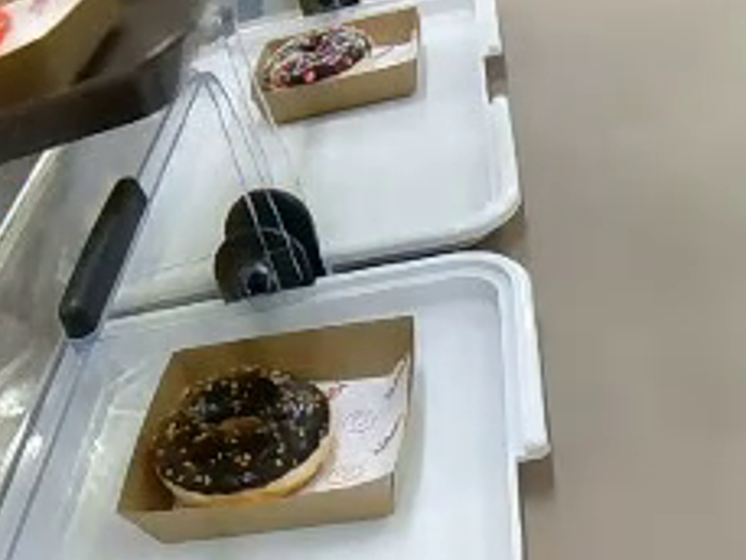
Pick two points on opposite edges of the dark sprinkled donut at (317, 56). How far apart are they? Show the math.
Physical span ≈ 9.0 cm
Edge pixels: (267, 68), (371, 42)
Span in pixels = √((371 - 267)² + (68 - 42)²) = 107 px
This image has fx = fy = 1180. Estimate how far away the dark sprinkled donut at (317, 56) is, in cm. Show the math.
Distance = focal length × physical span / span in pixels = 1180 × 9.0 / 107 = 99.3 cm
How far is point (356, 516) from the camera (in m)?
0.553
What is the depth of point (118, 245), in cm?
42.5
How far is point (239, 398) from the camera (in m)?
0.613
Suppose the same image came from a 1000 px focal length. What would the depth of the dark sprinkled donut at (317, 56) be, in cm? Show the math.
Distance = focal length × physical span / span in pixels = 1000 × 9.0 / 107 = 84.1 cm
